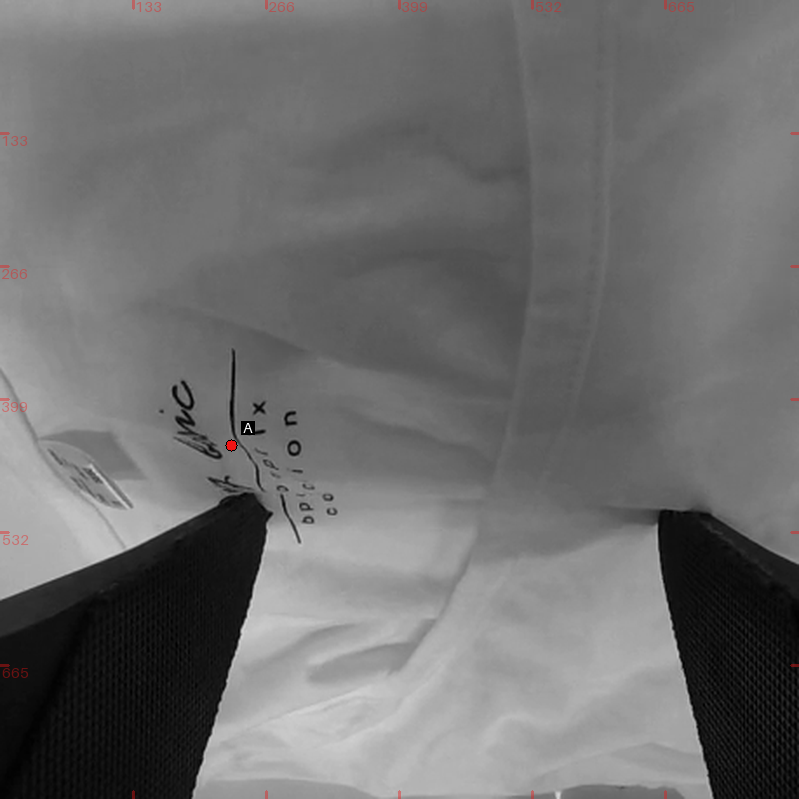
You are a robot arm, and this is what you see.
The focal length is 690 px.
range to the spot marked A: 12.5 cm
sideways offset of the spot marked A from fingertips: 4.0 cm left
